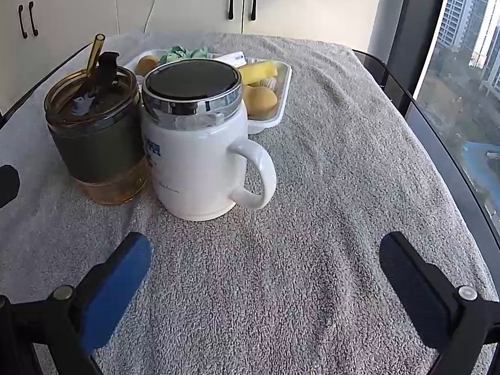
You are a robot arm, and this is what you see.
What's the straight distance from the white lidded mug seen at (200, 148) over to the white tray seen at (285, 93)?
Estimated: 21.1 centimeters.
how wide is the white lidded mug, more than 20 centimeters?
no
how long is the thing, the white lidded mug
That's around 13.6 centimeters.
